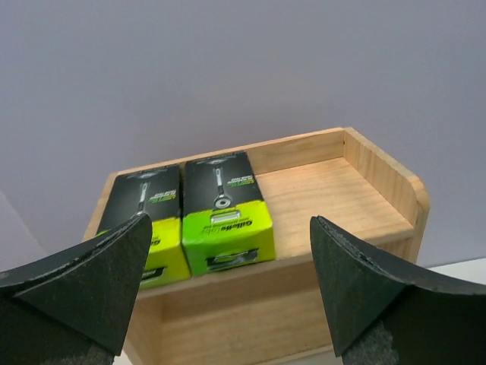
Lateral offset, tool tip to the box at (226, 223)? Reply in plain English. The lateral shift required before the jaws line up with the box at (226, 223) is 12 millimetres left.
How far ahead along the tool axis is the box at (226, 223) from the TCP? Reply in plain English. Along the gripper's pointing direction, the box at (226, 223) lies ahead of the fingertips by 93 millimetres.
